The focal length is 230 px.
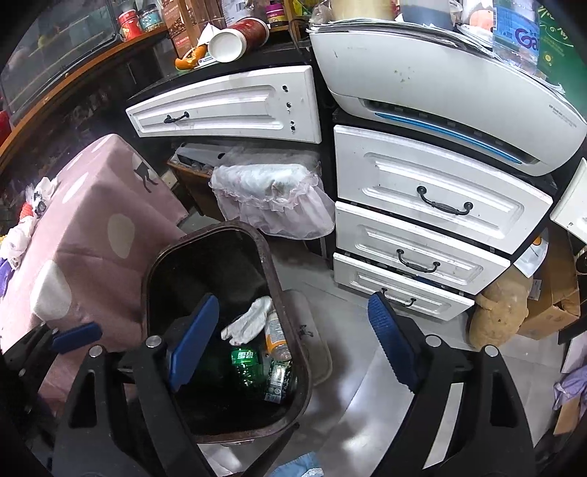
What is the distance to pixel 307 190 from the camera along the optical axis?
0.467 metres

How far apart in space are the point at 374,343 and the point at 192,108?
0.856 metres

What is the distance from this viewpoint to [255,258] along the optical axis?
365 mm

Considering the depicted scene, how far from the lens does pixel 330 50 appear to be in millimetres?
211

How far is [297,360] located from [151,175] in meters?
0.407

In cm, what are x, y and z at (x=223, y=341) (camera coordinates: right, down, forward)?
(-16.3, 23.9, 46.5)

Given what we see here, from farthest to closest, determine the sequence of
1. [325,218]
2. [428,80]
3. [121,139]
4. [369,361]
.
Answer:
[369,361], [325,218], [121,139], [428,80]

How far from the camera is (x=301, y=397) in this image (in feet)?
0.589

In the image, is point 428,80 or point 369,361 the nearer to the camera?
point 428,80

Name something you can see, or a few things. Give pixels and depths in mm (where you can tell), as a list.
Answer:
- lace-covered box [272, 195]
- orange juice bottle [275, 336]: 411 mm
- crumpled white paper wrapper [250, 321]: 440 mm
- table [91, 244]
- printer [440, 92]: 182 mm

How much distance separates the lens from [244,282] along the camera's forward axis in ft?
1.504

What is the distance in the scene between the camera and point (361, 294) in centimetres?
76.1

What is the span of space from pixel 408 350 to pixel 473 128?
28.8 cm

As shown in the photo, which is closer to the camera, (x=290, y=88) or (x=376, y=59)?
(x=376, y=59)

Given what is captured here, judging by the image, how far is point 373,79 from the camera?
8.67 inches

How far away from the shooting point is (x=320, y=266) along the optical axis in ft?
2.810

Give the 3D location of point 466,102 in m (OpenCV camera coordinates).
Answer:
(0.202, -0.159, 0.170)

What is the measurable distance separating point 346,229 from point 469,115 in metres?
0.373
